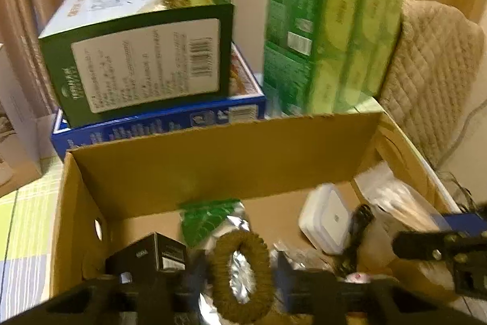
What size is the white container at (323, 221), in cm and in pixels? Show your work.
Actual size: about 7.4 cm
Edges: (319, 250), (330, 183)
Size in pixels = sqrt((330 - 319)^2 + (250 - 183)^2) = 68 px
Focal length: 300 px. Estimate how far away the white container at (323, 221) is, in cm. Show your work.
Distance from the camera = focal length * actual size / size in pixels = 300 * 7.4 / 68 = 32.6 cm
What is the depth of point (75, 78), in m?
0.27
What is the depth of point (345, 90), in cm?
45.2
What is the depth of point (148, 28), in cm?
25.4
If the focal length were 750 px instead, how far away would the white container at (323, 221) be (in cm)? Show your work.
Distance from the camera = focal length * actual size / size in pixels = 750 * 7.4 / 68 = 81.6 cm
